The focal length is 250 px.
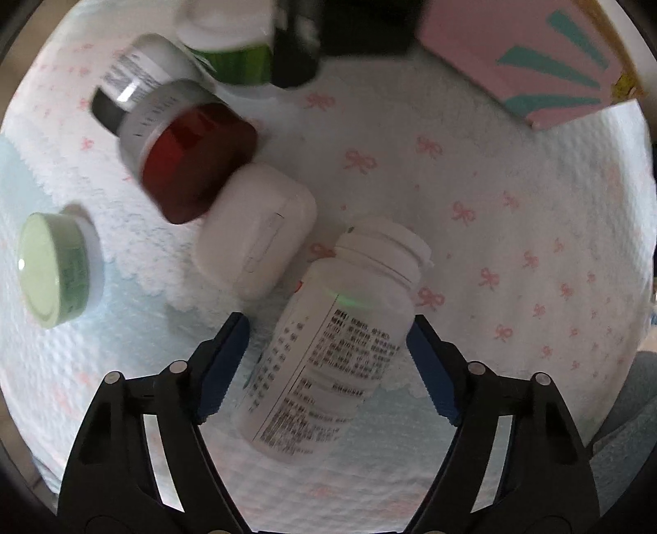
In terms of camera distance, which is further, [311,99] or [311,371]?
[311,99]

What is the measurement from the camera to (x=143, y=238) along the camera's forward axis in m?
0.11

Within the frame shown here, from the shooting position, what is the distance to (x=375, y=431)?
12.0cm

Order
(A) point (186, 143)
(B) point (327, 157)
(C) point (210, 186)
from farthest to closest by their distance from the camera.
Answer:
(B) point (327, 157) > (C) point (210, 186) > (A) point (186, 143)

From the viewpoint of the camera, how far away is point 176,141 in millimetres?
71

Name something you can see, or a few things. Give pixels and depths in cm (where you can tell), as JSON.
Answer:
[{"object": "white pill bottle", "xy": [329, 353], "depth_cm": 8.5}, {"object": "small white case", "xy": [255, 238], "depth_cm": 8.6}, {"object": "pink-sided cardboard box", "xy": [546, 70]}]

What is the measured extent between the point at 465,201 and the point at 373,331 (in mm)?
87

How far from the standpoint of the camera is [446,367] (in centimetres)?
7.2

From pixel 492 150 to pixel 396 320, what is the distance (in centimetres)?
11.8

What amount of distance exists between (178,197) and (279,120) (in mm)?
63

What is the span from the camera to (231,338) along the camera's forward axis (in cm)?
9.1

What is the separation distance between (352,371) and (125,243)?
0.449ft

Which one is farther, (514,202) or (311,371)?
(514,202)

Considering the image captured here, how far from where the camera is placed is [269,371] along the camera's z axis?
89 mm

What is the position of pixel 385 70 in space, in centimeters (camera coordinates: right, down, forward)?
(3.2, -10.4, 11.4)

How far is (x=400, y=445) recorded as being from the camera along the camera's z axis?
4.80 inches

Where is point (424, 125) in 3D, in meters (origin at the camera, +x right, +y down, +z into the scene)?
(0.051, -0.069, 0.117)

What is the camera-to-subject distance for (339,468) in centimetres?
12.0
